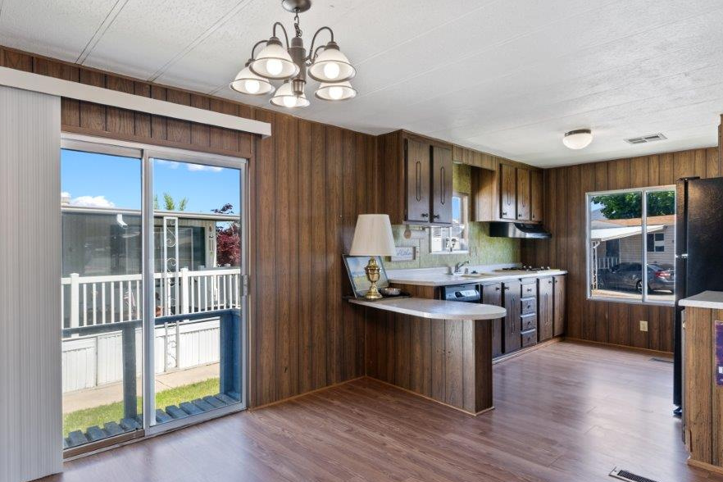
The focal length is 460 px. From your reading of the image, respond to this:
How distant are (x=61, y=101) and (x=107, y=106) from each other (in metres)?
0.26

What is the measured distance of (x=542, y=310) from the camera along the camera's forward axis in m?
6.02

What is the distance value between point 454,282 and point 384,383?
1.25 m

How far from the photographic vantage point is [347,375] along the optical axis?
4.37 m

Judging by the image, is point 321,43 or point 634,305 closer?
point 321,43

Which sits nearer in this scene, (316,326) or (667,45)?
(667,45)

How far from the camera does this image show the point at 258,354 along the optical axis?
3629mm

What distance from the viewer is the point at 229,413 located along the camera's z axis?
3482 mm

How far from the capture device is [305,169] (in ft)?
13.2

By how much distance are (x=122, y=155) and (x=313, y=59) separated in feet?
5.59

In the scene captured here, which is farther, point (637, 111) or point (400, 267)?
point (400, 267)

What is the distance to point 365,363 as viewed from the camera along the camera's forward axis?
4.55 metres

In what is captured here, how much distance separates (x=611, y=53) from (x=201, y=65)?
250 cm

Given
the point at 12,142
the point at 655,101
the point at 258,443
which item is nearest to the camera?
the point at 12,142

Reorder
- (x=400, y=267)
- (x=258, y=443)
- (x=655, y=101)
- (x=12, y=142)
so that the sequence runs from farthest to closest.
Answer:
(x=400, y=267), (x=655, y=101), (x=258, y=443), (x=12, y=142)

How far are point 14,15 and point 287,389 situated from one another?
3131 mm

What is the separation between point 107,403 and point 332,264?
2135 mm

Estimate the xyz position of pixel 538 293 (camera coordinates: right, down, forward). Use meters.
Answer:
(2.22, 0.67, 5.95)

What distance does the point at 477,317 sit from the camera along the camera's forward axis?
3417 millimetres

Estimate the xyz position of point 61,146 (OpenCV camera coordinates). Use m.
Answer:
(-1.82, -0.57, 2.63)

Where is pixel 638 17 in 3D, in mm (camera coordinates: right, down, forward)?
(1387, -1126, 2420)

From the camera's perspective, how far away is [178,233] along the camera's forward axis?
3.27 m

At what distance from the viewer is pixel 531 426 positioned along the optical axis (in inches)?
133
